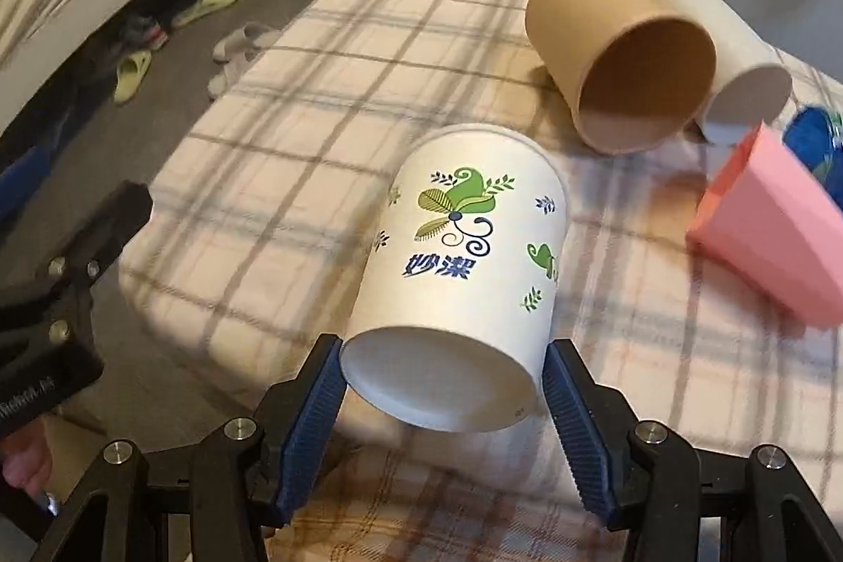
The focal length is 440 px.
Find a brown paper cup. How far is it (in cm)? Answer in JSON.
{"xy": [632, 69], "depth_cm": 24.2}
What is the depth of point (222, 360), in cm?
17.1
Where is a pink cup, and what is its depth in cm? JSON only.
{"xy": [766, 219], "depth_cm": 15.0}
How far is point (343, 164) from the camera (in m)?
0.224
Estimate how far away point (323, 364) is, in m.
0.096
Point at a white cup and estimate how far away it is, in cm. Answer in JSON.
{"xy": [452, 314], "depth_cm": 9.6}
